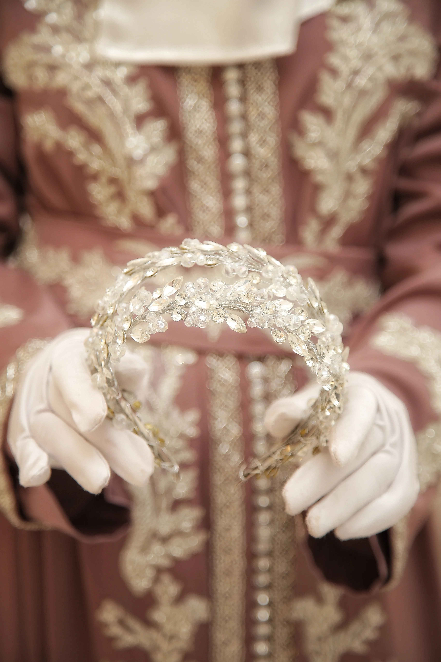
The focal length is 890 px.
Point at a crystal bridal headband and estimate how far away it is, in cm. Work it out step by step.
Position in the image: (213, 306)
Opposite edges: (98, 304), (346, 362)
Span in the image = √((346 − 98)² + (362 − 304)²) = 255 px
Actual span ≈ 14.1 cm
Distance = focal length × actual span ÷ span in the image = 890 × 14.1 ÷ 255 = 49.2 cm
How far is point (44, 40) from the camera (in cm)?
67.7
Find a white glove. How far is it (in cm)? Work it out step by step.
Position in the image: (353, 462)
Opposite edges: (350, 373), (356, 537)
Span in the image = √((356 − 350)² + (537 − 373)²) = 164 px
Actual span ≈ 9.8 cm
Distance = focal length × actual span ÷ span in the image = 890 × 9.8 ÷ 164 = 53.2 cm
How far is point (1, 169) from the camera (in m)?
0.736
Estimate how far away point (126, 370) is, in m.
0.535
